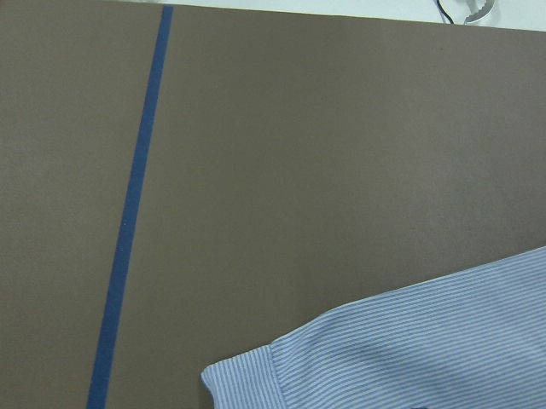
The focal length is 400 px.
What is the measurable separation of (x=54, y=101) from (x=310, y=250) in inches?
9.14

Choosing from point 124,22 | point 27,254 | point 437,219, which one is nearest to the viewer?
point 27,254

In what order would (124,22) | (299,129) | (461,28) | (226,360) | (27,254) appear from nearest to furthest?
(226,360) < (27,254) < (299,129) < (124,22) < (461,28)

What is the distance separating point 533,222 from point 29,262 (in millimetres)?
355

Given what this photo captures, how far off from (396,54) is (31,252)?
0.344 metres

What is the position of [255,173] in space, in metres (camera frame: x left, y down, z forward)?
(0.014, -0.025, 0.297)

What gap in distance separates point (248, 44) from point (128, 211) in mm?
193

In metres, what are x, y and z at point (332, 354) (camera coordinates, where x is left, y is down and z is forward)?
(-0.035, 0.087, 0.235)

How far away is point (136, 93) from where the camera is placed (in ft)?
1.064

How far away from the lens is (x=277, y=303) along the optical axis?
252 millimetres

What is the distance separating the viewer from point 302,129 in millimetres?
321

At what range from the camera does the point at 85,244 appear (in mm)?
259

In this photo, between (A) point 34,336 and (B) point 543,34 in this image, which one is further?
(B) point 543,34

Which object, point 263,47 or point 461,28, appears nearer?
point 263,47

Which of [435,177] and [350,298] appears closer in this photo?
[350,298]

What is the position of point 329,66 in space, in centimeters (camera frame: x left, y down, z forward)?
(-5.1, -12.7, 35.9)

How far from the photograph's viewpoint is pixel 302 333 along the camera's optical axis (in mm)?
239

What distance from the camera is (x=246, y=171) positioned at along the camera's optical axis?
297mm

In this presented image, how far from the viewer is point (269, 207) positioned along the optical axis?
28.4 centimetres

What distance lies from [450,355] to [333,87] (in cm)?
22.9

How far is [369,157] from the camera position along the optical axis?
314mm

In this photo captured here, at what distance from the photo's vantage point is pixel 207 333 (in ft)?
0.786

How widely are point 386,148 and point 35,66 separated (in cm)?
29.6
